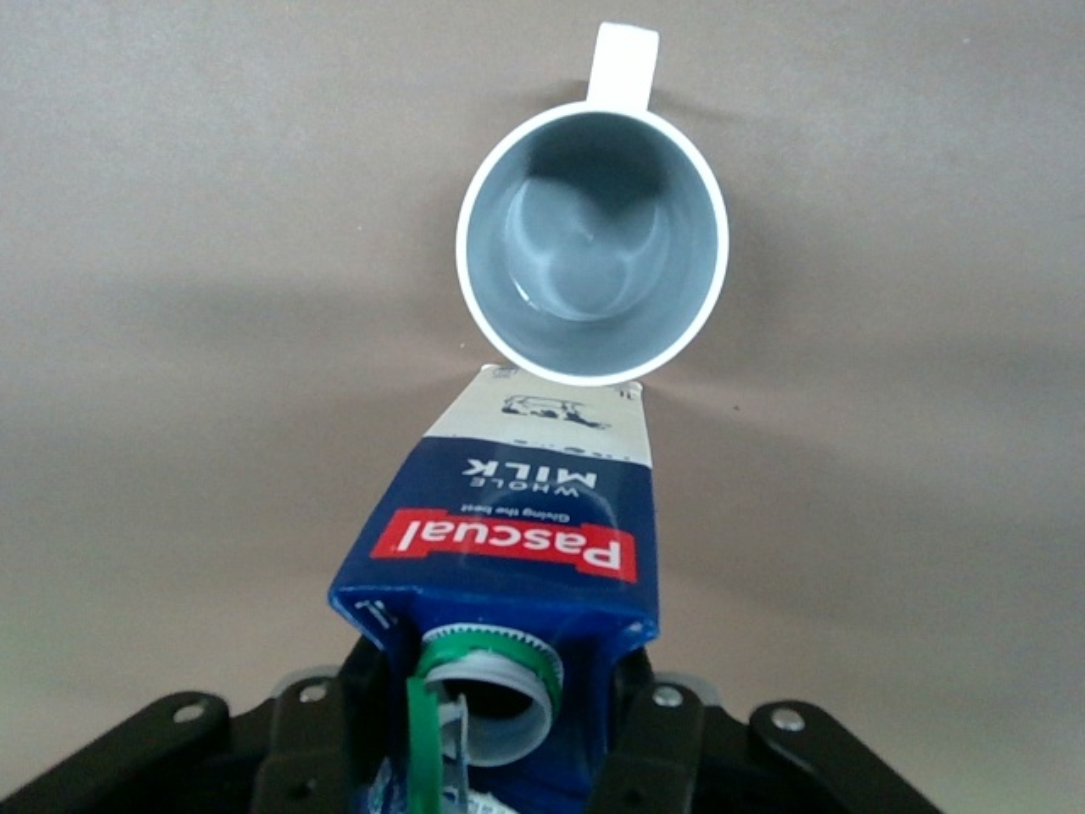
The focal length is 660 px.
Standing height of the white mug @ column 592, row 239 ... 9.6cm.
